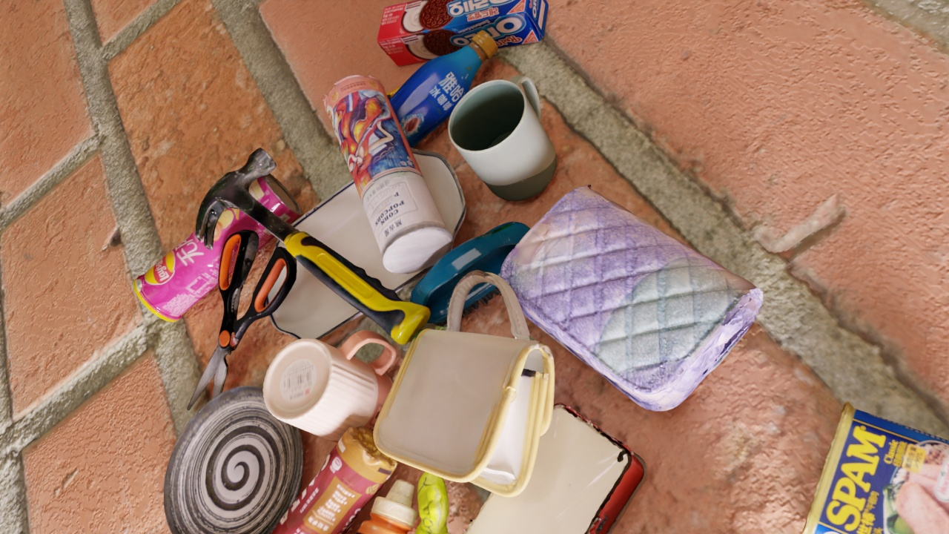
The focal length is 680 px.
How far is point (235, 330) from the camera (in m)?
0.765
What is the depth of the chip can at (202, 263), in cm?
83.9
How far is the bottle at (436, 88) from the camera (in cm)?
79.6
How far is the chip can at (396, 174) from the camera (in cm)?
69.5
